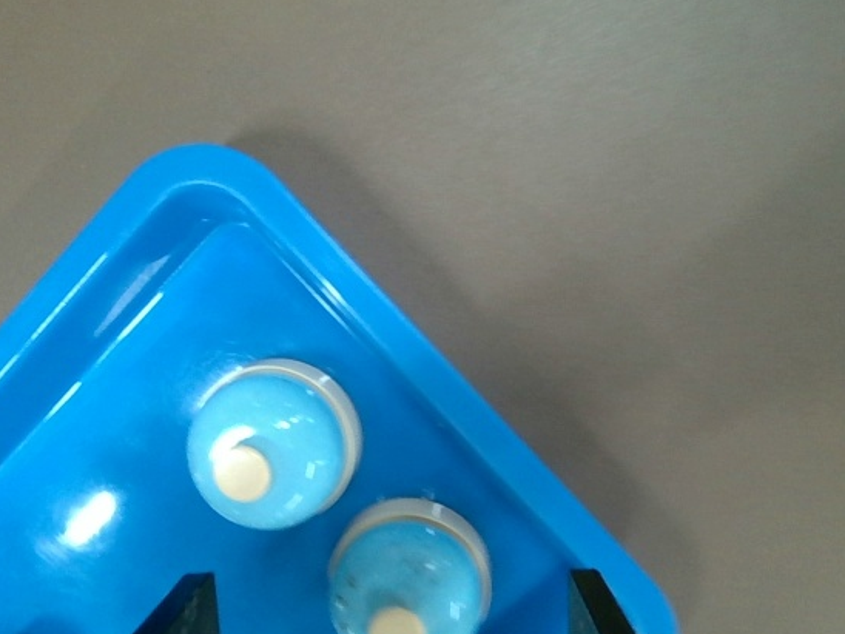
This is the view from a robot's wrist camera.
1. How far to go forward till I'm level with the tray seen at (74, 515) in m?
0.095m
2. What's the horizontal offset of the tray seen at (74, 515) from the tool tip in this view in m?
0.145m to the left
